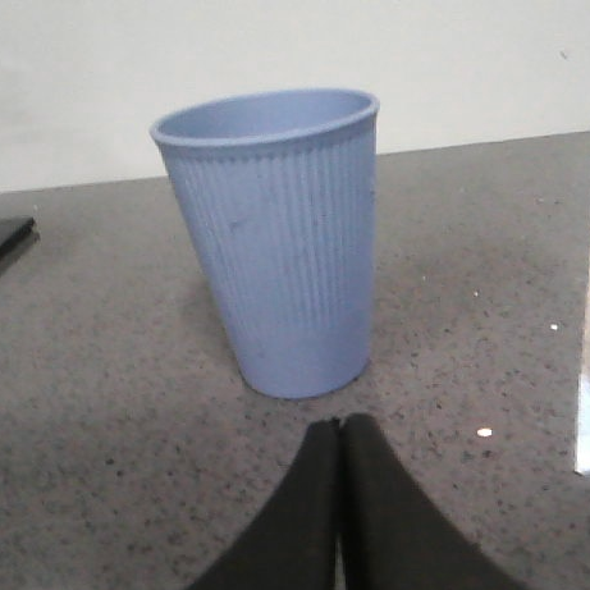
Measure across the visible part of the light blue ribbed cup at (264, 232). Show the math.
Actual size ~ 12.1 cm
Opposite edges: (264, 94), (264, 393)
Size in pixels = 393 - 94 = 299 px
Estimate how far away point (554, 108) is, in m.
0.545
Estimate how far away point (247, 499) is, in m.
0.206
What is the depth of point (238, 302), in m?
0.229
